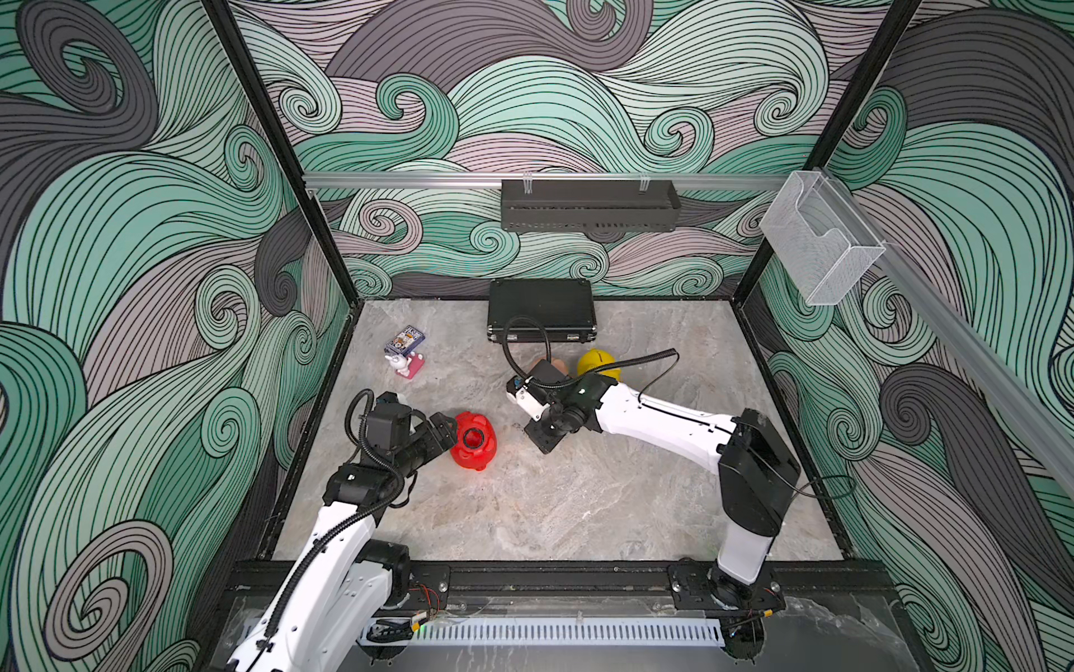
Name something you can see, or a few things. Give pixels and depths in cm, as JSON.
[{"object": "card box", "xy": [409, 337], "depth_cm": 112.2}, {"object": "black case", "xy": [538, 310], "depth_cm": 114.5}, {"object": "clear plastic holder", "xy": [818, 238], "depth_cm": 80.6}]
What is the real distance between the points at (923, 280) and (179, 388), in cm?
124.6
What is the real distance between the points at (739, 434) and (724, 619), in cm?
45.7
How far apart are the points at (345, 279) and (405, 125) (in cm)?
50.1
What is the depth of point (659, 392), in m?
1.03
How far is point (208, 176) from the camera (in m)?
0.72
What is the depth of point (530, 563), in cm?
78.6
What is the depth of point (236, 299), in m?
0.79
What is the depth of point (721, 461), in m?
0.46
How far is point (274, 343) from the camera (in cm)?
90.6
